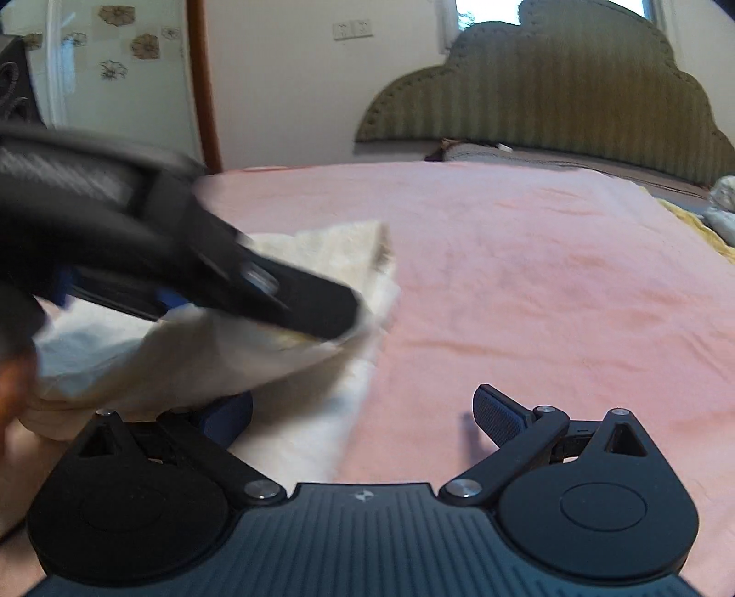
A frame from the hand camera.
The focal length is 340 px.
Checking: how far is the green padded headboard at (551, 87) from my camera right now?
104.2 cm.
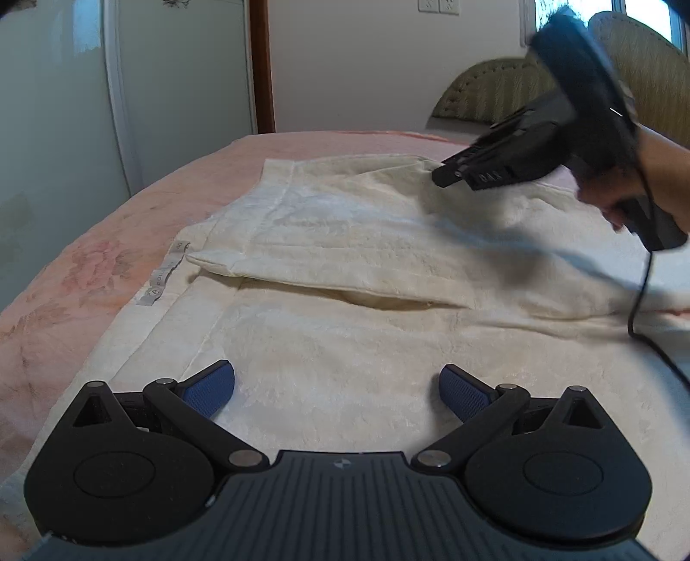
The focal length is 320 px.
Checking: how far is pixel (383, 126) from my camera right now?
125.6 cm.
